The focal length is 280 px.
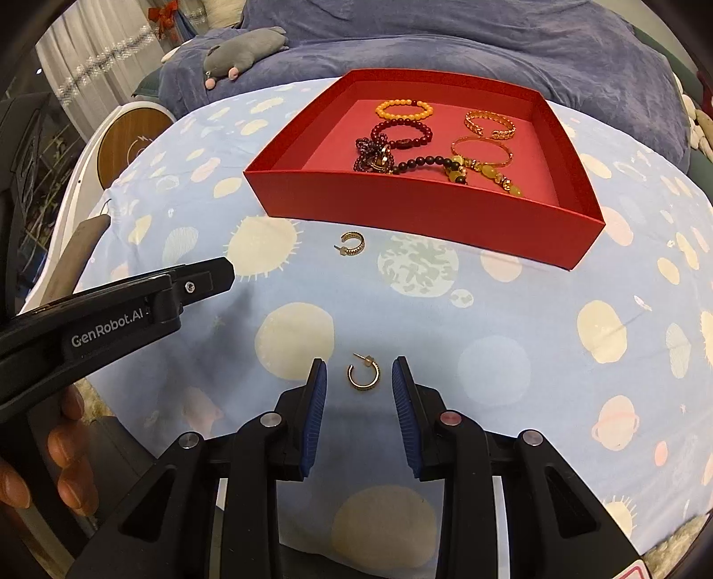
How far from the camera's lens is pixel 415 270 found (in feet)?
0.552

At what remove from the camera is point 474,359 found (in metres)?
0.137

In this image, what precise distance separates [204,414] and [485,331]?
174mm

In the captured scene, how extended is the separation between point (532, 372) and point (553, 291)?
0.187 feet

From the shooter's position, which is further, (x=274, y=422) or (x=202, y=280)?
(x=202, y=280)

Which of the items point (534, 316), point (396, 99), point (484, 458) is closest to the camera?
point (484, 458)

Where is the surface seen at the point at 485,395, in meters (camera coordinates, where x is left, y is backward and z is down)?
(-0.066, -0.126, 0.049)

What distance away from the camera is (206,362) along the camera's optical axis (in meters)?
0.158

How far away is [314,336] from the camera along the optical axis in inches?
6.20

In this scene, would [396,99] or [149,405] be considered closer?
[149,405]

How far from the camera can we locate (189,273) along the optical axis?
10.9 cm

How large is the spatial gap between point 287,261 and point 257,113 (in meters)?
0.338

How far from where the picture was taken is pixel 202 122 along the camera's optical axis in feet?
1.312

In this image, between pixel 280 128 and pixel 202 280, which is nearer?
pixel 202 280

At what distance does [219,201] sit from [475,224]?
232 mm

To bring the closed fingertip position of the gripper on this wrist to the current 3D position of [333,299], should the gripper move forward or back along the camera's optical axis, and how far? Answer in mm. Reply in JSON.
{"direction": "forward", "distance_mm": 38}

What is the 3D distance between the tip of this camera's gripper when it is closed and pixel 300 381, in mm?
37

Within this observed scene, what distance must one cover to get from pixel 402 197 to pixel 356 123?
18.3 centimetres

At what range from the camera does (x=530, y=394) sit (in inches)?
4.77

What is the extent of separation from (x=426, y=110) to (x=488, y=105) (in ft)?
0.268

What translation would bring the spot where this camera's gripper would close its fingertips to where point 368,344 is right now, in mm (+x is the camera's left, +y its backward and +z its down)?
(-5, -21, -13)

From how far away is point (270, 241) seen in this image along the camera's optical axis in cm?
19.8

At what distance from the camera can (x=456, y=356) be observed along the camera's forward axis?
139mm

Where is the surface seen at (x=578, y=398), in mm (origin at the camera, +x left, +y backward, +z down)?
(-125, -112, 56)

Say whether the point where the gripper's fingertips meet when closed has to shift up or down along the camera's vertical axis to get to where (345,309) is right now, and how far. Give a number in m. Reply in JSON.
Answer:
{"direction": "up", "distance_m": 0.031}

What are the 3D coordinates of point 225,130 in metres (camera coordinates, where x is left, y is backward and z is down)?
(0.208, -0.339, -0.268)

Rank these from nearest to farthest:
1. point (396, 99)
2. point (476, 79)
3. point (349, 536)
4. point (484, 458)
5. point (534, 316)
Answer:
point (484, 458), point (349, 536), point (534, 316), point (476, 79), point (396, 99)
